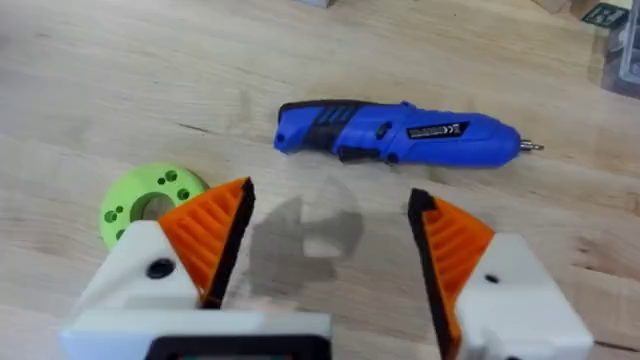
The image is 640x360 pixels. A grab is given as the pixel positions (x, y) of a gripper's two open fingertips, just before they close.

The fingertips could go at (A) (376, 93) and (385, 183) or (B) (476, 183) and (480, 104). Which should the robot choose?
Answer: A

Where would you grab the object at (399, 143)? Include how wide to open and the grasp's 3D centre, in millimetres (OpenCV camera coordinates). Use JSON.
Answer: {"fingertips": [[390, 178], [392, 96]], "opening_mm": 74, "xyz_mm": [58, -33, 320]}

